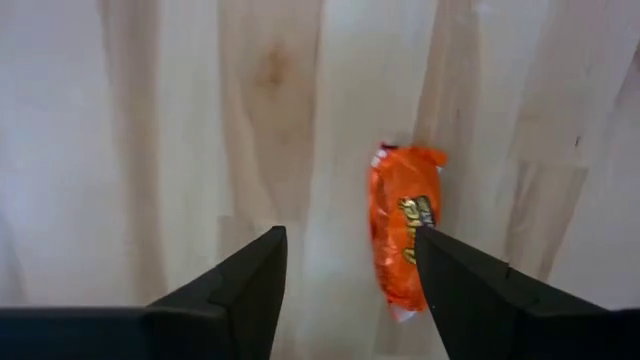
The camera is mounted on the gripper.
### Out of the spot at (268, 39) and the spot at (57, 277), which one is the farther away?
the spot at (57, 277)

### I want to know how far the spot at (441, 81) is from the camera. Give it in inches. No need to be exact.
5 in

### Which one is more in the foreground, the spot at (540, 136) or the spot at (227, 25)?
the spot at (227, 25)

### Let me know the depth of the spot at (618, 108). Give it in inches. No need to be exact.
6 in

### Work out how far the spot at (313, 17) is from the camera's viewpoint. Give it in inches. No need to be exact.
5 in

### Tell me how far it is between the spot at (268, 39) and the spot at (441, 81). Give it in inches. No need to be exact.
3 in

